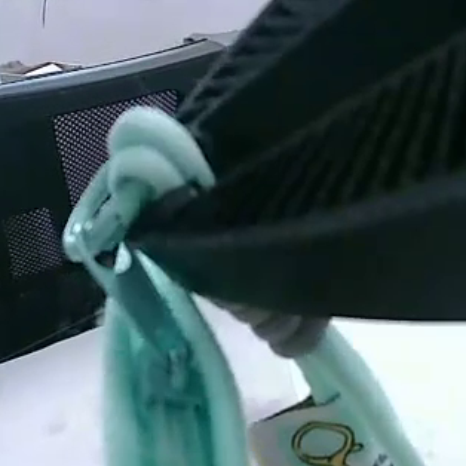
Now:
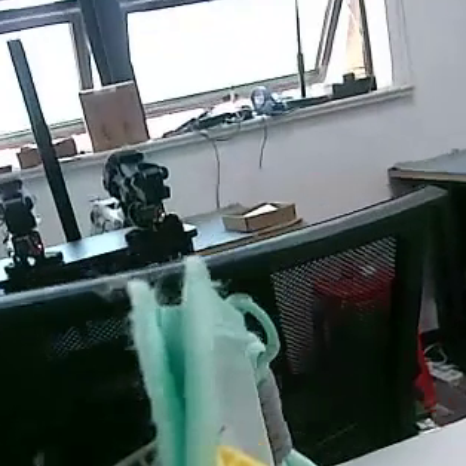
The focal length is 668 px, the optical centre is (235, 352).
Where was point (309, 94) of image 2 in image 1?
out of view
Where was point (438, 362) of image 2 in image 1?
hidden
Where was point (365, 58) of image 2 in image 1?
out of view
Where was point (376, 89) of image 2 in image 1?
out of view
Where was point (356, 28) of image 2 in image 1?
out of view
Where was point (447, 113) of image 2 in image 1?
out of view
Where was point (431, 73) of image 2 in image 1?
out of view
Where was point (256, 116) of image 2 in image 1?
out of view
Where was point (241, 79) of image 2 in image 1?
out of view
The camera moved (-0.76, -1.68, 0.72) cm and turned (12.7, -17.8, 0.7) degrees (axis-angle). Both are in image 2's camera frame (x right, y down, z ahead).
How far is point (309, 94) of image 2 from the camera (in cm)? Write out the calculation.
Match in image 1: out of view, so can't triangulate
Estimated depth ≈ 231.6 cm
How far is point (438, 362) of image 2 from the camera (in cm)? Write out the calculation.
Match in image 1: hidden, so can't triangulate
Estimated depth ≈ 232.4 cm
